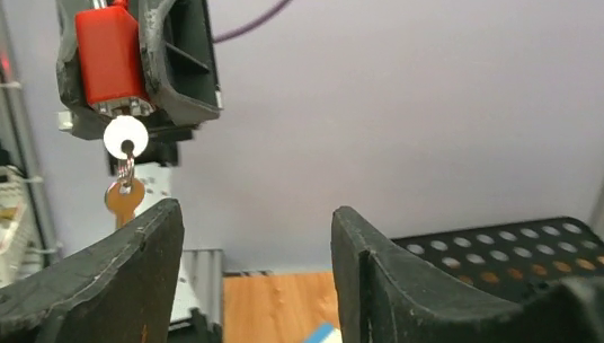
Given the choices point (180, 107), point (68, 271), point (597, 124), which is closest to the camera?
point (68, 271)

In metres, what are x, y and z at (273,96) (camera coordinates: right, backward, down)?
(-0.046, -0.756, -0.118)

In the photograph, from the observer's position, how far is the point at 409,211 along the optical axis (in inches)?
35.30

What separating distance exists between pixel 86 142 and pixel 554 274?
77.6cm

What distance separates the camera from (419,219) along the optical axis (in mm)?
909

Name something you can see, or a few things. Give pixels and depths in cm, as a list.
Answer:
- lock [108,54]: 14.7 cm
- white-headed key [126,135]: 15.9 cm

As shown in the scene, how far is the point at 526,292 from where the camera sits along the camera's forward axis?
757mm

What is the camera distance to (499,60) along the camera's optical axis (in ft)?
2.56

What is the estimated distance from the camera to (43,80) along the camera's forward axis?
0.69 metres

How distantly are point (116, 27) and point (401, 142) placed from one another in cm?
71.6

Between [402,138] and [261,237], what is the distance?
12.00 inches

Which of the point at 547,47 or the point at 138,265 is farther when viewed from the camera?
the point at 547,47

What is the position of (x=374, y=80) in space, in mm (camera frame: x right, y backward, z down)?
(114, -767, -144)

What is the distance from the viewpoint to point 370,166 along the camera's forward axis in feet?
2.76

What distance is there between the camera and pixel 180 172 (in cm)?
79.7

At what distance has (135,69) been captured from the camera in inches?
6.03

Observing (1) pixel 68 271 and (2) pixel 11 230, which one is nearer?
(1) pixel 68 271

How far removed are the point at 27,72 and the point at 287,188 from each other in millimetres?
446
